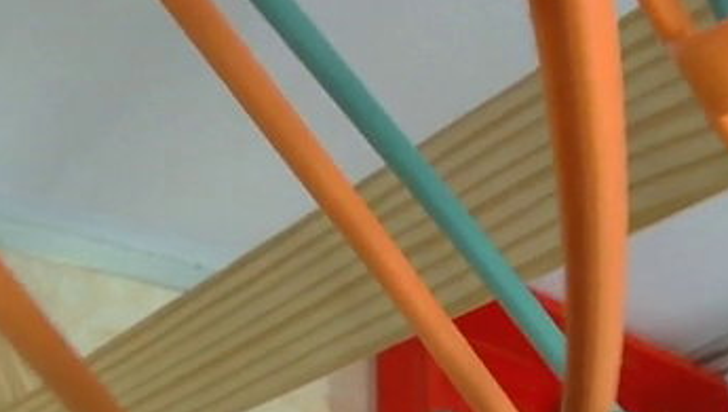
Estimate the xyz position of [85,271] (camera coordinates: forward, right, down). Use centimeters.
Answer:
(60.2, -16.8, 4.3)

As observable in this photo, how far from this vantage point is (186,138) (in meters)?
0.566

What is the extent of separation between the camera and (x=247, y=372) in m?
0.319

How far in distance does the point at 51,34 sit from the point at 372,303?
0.290 m

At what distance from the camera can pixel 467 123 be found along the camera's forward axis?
0.804ft

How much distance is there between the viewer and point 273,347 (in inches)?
12.12

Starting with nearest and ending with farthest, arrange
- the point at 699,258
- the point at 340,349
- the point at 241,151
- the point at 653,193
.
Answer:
the point at 653,193 → the point at 340,349 → the point at 241,151 → the point at 699,258

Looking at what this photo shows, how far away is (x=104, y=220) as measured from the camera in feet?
2.040

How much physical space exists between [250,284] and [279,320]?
0.055 feet

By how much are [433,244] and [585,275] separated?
15.4 cm

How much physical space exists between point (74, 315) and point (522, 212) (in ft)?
1.351

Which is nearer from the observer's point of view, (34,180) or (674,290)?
(34,180)

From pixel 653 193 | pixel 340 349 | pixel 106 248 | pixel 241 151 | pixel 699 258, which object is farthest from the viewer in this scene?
pixel 699 258

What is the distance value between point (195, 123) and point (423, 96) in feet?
0.430

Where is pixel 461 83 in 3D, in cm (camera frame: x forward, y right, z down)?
(54.1, 5.8, -7.0)

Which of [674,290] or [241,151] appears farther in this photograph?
[674,290]

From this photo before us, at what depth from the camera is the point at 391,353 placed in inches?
26.88

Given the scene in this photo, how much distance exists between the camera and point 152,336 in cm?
35.2

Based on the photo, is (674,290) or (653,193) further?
(674,290)

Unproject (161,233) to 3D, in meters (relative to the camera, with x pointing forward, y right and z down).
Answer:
(0.641, -0.130, 0.020)

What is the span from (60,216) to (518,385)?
0.396 m

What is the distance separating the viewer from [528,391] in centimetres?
79.2

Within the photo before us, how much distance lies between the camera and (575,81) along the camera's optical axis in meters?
0.092
